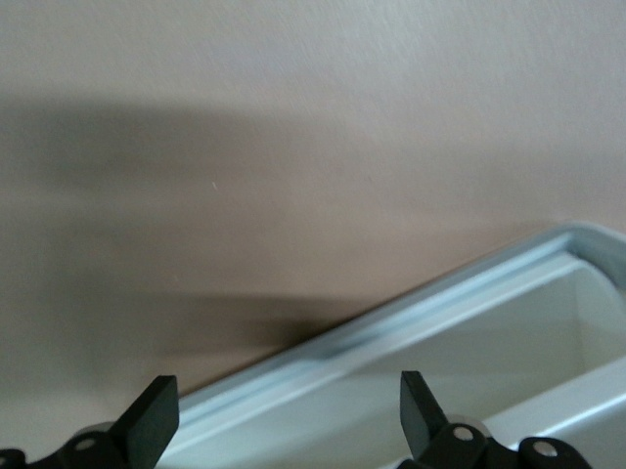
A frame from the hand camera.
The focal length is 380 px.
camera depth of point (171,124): 145 mm
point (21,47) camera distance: 127 mm
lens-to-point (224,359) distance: 202 mm
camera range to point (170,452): 197 mm
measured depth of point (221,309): 188 mm
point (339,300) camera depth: 196 mm
